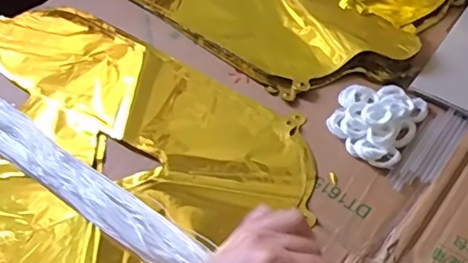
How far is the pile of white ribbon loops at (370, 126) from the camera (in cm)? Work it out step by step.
Edge pixels: (338, 96), (413, 137)
Actual size ≈ 7.8 cm
Apparent size = √((413 − 338)² + (137 − 96)²) = 85 px
Focal length ≈ 530 px
Depth = focal length × actual size ÷ apparent size = 530 × 7.8 ÷ 85 = 48.6 cm
